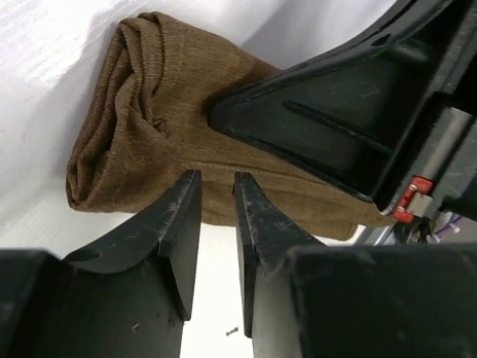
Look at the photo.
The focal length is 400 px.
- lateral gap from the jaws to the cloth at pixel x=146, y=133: Left: 3.0 centimetres
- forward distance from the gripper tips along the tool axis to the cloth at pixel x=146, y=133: 2.3 centimetres
